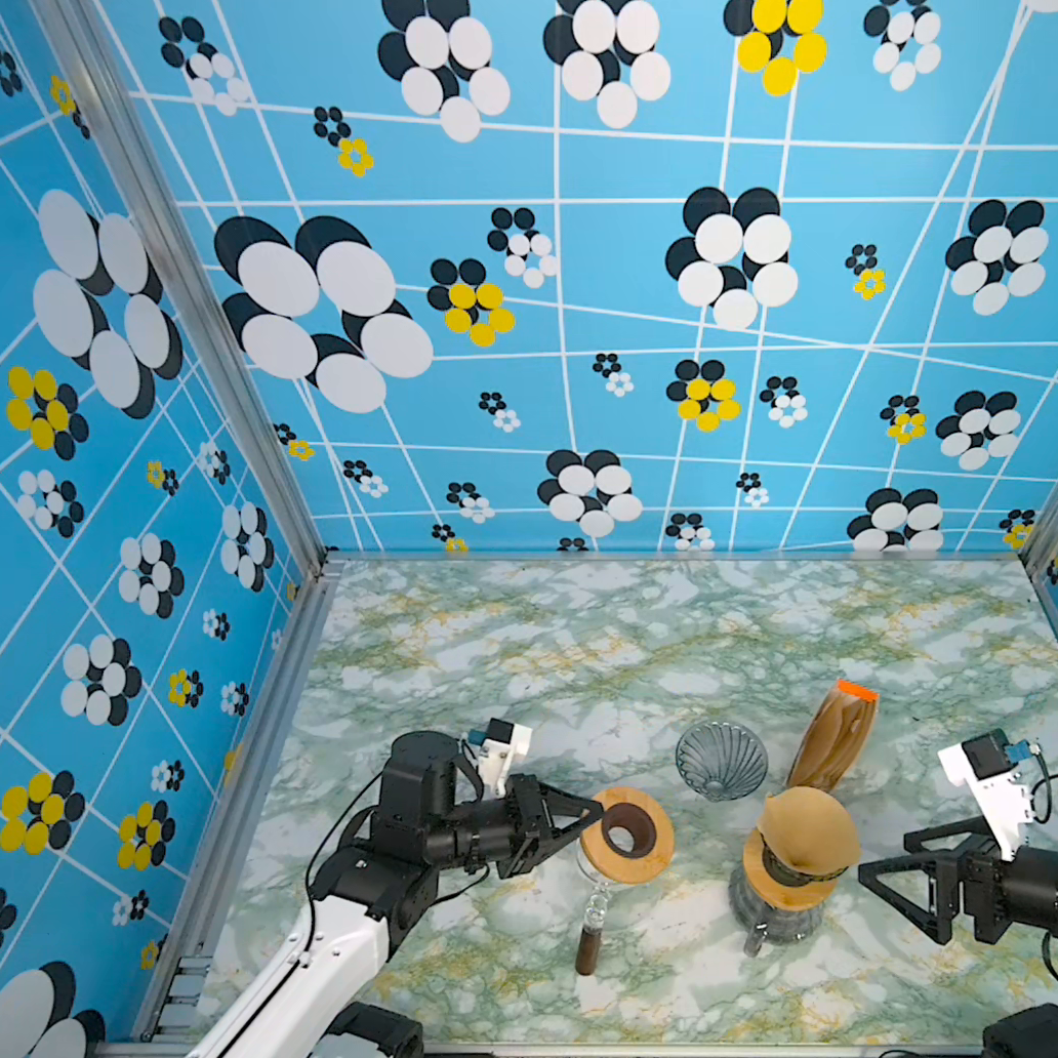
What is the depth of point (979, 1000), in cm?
81.2
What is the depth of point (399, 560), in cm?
122.3
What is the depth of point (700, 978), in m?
0.828
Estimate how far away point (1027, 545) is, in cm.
124.1
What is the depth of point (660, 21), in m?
0.736
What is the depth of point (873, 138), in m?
0.805
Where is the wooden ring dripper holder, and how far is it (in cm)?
(786, 892), 78.1 cm
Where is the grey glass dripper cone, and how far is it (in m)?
(718, 760), 0.952 m
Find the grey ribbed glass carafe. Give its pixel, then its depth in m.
(764, 920), 0.792 m
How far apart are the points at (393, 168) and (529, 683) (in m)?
0.645
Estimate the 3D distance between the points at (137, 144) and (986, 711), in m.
1.211
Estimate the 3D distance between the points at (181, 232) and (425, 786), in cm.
71.9
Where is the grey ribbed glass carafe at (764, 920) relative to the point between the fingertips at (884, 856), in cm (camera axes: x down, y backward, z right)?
11.3, -14.9, -7.5
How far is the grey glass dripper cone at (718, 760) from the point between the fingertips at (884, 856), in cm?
32.8
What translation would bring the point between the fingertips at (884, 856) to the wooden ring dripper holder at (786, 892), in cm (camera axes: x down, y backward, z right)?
8.0, -13.8, -5.4
